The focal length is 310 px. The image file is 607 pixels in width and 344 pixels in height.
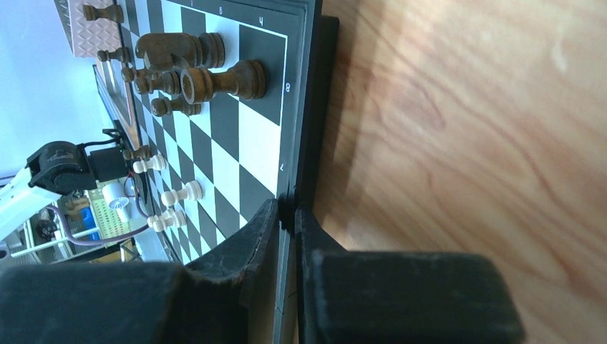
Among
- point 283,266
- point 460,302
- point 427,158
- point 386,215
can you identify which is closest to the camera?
point 460,302

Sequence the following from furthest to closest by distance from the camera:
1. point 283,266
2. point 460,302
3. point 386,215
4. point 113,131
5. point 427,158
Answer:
point 113,131, point 283,266, point 386,215, point 427,158, point 460,302

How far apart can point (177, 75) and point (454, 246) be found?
15.3 centimetres

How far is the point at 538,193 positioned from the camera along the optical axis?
0.259ft

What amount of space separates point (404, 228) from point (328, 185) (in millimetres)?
42

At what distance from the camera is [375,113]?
114 mm

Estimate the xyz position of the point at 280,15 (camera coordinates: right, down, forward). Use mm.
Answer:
(-7, -56, 111)

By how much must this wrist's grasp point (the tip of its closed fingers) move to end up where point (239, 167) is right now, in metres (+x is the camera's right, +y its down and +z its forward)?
(-0.028, -0.020, 0.021)

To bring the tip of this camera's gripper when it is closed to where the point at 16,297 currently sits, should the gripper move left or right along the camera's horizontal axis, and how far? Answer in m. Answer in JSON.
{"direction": "left", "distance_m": 0.023}

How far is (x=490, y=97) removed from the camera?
8.2 cm

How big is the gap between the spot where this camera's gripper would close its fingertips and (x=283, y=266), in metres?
0.03

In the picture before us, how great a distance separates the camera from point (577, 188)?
72 mm

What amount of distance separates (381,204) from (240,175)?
3.23 inches

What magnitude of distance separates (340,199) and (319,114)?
40mm

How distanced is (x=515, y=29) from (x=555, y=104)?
20 millimetres

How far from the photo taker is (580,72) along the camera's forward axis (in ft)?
0.22

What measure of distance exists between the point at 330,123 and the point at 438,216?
58 millimetres

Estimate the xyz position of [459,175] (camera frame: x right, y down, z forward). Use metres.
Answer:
(0.049, 0.002, 0.094)

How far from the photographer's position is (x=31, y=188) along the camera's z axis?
0.51 metres

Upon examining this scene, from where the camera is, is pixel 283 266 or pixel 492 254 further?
pixel 283 266

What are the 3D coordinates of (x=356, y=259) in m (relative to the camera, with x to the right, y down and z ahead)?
(0.006, 0.010, 0.035)

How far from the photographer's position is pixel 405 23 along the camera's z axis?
9.5 cm

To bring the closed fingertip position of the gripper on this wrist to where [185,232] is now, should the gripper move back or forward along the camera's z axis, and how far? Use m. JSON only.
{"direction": "forward", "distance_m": 0.165}

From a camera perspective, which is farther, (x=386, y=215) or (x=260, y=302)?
(x=386, y=215)

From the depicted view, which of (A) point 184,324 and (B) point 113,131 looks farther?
(B) point 113,131

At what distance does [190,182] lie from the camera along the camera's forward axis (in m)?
0.24

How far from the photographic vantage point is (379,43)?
10.4cm
